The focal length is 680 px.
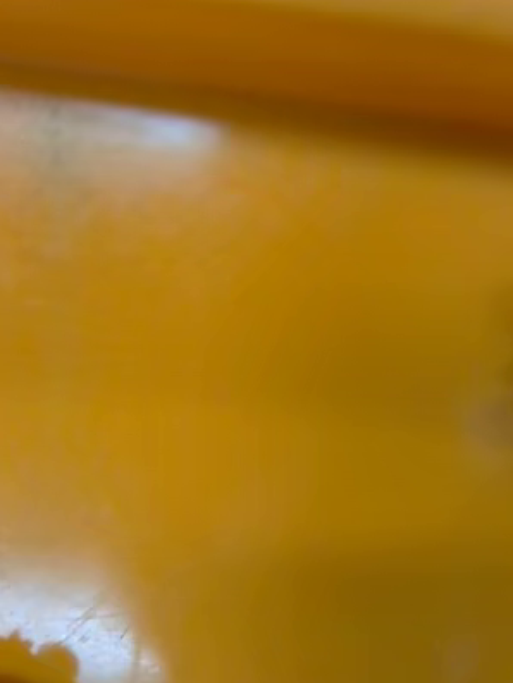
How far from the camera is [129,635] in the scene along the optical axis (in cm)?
19.9

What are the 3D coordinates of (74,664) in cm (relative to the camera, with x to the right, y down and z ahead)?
(-5.5, 9.8, 20.1)

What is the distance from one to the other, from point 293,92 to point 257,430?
0.086 meters

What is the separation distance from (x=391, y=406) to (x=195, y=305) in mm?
60

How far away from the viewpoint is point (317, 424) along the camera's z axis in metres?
0.184

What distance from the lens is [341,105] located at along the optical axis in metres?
0.164

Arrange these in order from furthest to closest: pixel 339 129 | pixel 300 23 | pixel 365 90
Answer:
pixel 339 129
pixel 365 90
pixel 300 23

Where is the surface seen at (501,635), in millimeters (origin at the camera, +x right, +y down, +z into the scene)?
(77, 92, 201)

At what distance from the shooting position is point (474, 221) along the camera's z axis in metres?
0.173

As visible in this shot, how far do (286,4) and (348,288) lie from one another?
0.083 metres

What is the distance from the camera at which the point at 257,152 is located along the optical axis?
0.169 m

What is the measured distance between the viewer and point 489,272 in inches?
6.93

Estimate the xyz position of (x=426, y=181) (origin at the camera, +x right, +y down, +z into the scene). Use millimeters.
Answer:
(43, -40, 171)

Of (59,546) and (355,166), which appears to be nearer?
(355,166)

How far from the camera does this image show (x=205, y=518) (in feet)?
0.624

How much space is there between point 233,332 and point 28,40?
3.11 inches

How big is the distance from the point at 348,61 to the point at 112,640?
17.0 centimetres

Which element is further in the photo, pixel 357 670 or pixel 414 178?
pixel 357 670

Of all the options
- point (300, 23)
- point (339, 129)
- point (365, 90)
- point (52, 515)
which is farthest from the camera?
point (52, 515)

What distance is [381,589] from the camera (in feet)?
0.644

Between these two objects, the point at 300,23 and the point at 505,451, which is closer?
the point at 300,23

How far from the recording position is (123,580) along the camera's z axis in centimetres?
19.5
